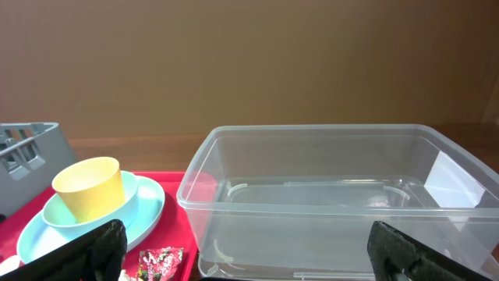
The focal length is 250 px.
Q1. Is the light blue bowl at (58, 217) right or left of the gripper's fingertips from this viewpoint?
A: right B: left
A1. B

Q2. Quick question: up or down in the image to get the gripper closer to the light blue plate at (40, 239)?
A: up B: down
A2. B

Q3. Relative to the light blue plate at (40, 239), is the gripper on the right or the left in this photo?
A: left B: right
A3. B

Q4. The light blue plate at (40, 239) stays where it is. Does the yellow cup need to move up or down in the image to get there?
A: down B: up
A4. A

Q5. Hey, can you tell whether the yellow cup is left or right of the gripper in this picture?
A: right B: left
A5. B

